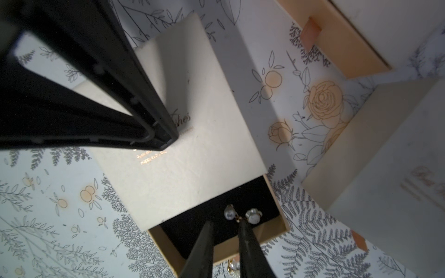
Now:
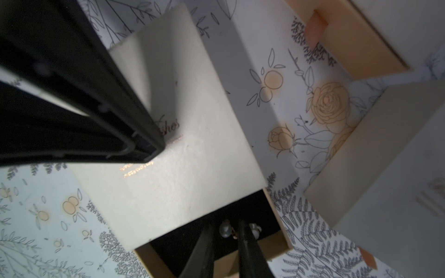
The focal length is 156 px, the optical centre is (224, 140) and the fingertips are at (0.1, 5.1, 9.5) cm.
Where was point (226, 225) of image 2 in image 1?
[230, 209]
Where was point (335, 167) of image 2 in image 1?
[330, 159]
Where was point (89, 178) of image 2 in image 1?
[111, 164]
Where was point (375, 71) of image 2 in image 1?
[364, 71]
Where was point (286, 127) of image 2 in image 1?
[285, 123]
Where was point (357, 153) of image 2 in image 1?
[349, 145]
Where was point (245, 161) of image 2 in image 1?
[247, 150]
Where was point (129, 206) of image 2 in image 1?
[144, 190]
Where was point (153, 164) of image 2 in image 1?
[167, 153]
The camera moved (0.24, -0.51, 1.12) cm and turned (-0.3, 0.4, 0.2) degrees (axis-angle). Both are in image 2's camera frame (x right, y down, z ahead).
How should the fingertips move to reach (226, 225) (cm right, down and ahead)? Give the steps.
Match in image 1: (230, 209)
Lens distortion: small
Without the rotation = (230, 209) rotated by (0.3, -0.4, -0.2) degrees = (229, 208)
Parallax in y = 208 - 225 = -17 px
Pixels from centre = 208 - 140 = 68 px
Depth = (focal length * move down - pixels from centre * move ahead) / parallax = (156 * (-0.51) - 68 * 1.12) / (-17) = (-79.56 - 76.16) / (-17) = -155.72 / (-17) = 9.2 cm
Right of the camera ≈ 0.1 cm
Down from the camera ≈ 4.7 cm
Offset = (right, down, depth) - fingertips = (0.1, 4.7, 9.2) - (0.1, 5.1, 9.5) = (0.0, -0.4, -0.3) cm
If I closed now, would that point be between the fingertips? yes
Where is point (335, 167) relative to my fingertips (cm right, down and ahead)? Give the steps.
Match in image 1: (330, 159)
Lens distortion: small
Without the rotation = (330, 159) rotated by (0.3, -0.4, -0.2) degrees = (328, 158)
Parallax in y = 158 - 167 = -9 px, too small to triangulate
Depth by eye ≈ 11.0 cm
Right of the camera = (x - centre x) * depth / focal length = (335 - 224) * 11.0 / 156 = 7.8 cm
Down from the camera = (y - centre y) * depth / focal length = (167 - 140) * 11.0 / 156 = 1.9 cm
Offset = (right, down, depth) - fingertips = (7.8, 1.9, 11.0) - (0.1, 5.1, 9.5) = (7.7, -3.2, 1.5) cm
If I closed now, would that point be between the fingertips? no
